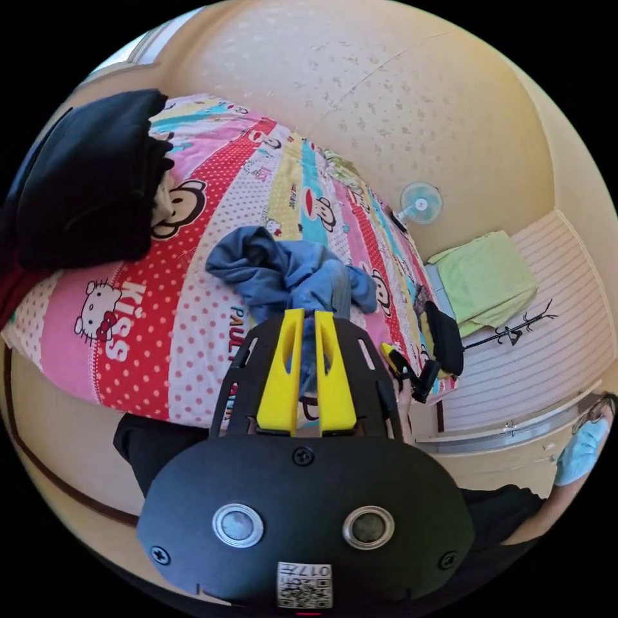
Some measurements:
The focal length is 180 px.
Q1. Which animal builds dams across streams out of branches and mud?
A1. The beaver

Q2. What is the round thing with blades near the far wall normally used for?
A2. Blowing air to cool people

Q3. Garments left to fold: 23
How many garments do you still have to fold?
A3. I have 23 garments left to fold.

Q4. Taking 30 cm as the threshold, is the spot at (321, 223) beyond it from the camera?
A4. Yes.

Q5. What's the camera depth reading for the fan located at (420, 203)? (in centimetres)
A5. 106.6 cm.

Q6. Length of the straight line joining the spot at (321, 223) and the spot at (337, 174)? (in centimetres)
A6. 63.9 cm.

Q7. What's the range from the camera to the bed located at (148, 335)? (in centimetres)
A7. 16.2 cm.

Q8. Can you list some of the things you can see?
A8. Bed, patterned bedsheet, folded dark cloth, blue garment, fan, green cloth

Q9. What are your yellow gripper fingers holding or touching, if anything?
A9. They seem to be at the blue garment on the bed, but I can't tell if they're gripping it.

